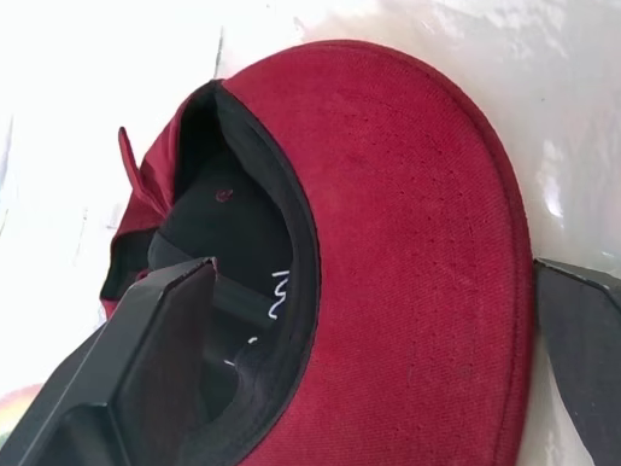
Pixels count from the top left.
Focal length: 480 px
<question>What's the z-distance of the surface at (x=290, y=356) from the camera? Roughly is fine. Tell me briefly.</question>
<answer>The camera is 12 centimeters from the surface at (x=290, y=356).</answer>
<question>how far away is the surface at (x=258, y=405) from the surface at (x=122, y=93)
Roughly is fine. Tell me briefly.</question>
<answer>Just about 22 centimeters.</answer>
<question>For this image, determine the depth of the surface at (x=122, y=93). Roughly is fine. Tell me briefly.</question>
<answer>Somewhere near 28 centimeters.</answer>
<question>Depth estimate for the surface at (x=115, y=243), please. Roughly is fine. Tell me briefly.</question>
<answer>21 centimeters or so.</answer>
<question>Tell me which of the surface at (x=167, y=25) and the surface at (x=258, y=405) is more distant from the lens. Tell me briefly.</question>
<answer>The surface at (x=167, y=25) is further away.</answer>
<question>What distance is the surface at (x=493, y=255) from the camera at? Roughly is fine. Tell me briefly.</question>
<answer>I'd estimate 10 centimeters.</answer>
